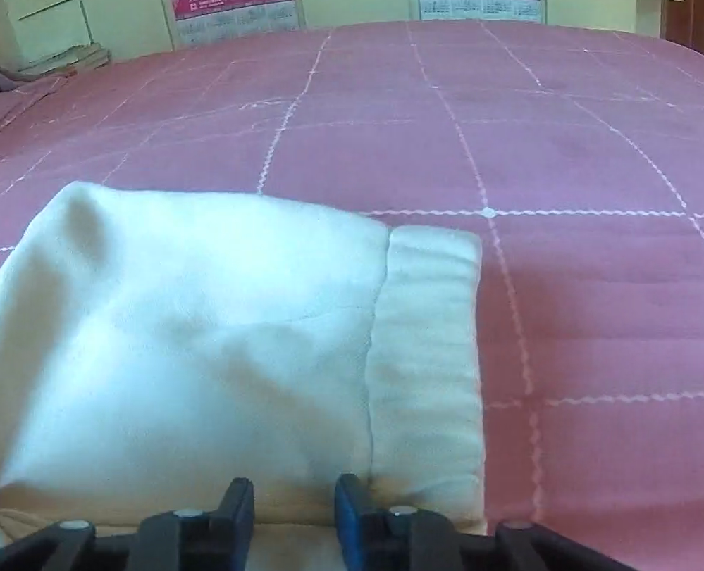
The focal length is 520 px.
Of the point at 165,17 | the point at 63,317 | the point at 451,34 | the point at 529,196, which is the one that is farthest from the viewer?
the point at 165,17

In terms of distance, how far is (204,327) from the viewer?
7.63 inches

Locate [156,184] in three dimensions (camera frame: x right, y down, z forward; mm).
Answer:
(-156, -86, 405)

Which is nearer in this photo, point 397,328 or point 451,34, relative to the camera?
point 397,328

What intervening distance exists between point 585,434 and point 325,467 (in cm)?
11.7

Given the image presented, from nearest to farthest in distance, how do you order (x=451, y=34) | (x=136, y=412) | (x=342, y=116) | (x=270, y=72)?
(x=136, y=412) → (x=342, y=116) → (x=270, y=72) → (x=451, y=34)

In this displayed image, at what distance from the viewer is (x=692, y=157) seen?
39.4 cm

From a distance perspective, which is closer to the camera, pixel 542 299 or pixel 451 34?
pixel 542 299

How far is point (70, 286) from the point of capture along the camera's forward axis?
21.9 centimetres

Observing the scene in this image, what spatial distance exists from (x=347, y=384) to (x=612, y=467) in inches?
4.51

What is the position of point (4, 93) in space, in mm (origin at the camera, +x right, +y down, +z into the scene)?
(-772, -483, 964)

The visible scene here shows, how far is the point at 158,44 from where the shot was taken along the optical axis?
4.983 ft

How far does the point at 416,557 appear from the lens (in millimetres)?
77

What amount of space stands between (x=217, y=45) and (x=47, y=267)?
36.84 inches

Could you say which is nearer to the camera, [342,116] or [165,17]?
[342,116]

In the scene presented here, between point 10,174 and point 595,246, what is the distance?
60.7 centimetres

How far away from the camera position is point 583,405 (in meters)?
0.207

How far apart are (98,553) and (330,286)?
0.439ft

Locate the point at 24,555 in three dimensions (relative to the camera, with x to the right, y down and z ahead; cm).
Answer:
(-5.4, 4.4, 6.6)

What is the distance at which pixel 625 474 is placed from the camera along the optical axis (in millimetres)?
178

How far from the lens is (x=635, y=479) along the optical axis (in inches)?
6.90

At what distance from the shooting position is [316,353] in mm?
174
